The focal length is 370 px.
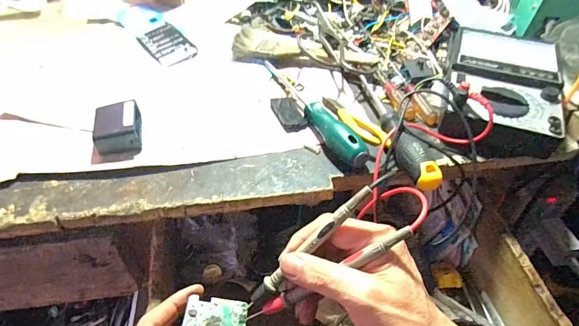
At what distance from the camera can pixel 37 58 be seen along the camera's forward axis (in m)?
0.484

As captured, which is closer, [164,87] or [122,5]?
[164,87]

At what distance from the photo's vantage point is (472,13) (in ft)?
1.696

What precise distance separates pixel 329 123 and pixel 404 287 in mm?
174

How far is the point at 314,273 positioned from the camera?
0.263 m

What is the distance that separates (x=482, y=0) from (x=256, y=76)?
1.220ft

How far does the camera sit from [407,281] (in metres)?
0.262

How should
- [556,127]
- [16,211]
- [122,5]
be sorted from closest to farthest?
[16,211], [556,127], [122,5]

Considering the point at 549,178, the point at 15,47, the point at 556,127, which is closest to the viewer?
the point at 556,127

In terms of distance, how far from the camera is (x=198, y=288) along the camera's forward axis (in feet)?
1.009

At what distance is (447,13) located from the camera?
514 millimetres

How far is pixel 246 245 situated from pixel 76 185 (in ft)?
0.672

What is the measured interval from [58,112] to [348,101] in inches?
13.02

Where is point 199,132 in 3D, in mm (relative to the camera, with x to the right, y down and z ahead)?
(-97, -33, 391)

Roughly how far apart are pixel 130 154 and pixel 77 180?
53mm

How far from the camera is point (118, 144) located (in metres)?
0.357

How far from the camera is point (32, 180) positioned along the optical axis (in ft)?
1.113

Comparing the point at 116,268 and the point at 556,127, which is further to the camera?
the point at 116,268

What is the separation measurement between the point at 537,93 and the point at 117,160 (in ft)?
1.417

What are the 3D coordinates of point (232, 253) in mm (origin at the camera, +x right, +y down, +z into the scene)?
(-66, 103, 416)

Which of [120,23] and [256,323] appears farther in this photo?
[120,23]

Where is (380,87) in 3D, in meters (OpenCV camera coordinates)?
(0.112, -0.093, 0.457)

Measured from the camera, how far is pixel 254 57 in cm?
48.0
